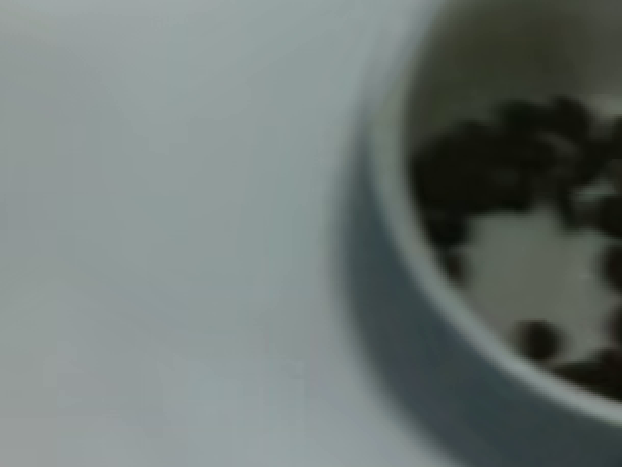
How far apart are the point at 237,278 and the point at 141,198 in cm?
2.8

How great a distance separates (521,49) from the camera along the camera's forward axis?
25.2 cm

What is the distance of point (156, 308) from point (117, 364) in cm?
1.4

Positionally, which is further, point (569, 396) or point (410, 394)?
point (410, 394)

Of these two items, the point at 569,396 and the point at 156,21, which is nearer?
the point at 569,396

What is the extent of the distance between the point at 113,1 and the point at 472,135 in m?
0.09

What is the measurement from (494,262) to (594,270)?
0.067 feet

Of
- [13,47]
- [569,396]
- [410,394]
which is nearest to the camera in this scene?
[569,396]

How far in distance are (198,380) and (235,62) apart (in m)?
0.07

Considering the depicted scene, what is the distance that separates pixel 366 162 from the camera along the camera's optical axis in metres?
0.26

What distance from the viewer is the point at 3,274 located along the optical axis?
265 millimetres

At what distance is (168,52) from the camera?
0.912ft

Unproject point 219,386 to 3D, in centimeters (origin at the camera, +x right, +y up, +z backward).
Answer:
(-1.9, -3.2, -25.7)

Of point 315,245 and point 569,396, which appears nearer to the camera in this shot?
point 569,396

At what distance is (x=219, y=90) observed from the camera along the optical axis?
27.5 cm

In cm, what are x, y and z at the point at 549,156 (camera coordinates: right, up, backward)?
(5.0, 1.6, -26.1)

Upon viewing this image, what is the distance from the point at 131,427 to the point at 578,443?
0.351 feet

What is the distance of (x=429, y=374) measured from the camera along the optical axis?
0.24 meters

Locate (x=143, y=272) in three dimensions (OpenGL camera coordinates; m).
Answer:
(-0.036, -0.008, -0.264)

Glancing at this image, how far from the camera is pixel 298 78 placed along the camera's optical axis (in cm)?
27.6

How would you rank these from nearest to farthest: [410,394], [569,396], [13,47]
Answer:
[569,396]
[410,394]
[13,47]

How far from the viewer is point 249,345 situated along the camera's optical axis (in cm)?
25.9

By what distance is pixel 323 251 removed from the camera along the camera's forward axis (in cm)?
26.4
